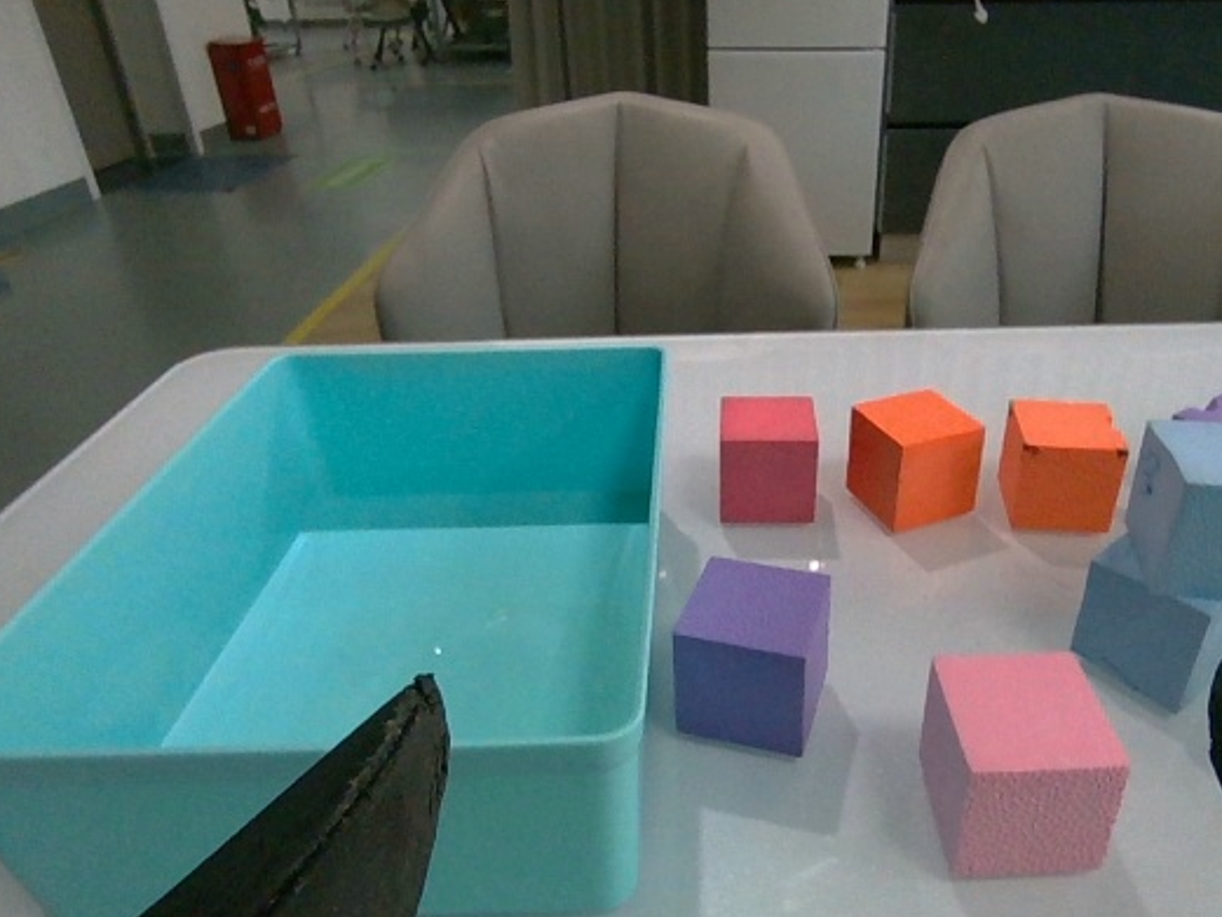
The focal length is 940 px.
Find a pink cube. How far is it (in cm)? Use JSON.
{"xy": [768, 432], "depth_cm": 55.6}
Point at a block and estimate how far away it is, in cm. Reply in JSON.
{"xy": [1023, 751], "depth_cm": 33.8}
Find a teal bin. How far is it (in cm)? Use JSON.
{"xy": [385, 517], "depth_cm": 58.9}
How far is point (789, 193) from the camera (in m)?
0.973
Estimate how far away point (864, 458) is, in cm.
58.0
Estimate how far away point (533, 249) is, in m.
1.034
